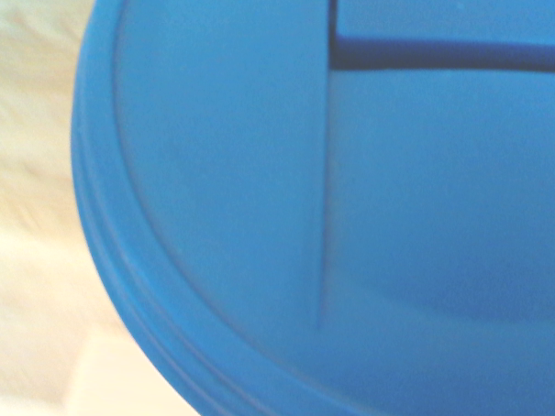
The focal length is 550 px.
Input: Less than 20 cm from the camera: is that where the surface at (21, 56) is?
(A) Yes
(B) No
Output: (B)
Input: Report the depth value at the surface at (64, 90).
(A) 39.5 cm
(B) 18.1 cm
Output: (A)
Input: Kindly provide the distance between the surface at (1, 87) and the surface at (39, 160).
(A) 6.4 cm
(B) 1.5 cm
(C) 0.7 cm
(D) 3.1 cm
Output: (A)
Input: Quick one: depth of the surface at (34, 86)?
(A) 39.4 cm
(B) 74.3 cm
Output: (A)
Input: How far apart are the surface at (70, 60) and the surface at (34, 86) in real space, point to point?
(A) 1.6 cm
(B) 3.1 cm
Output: (B)
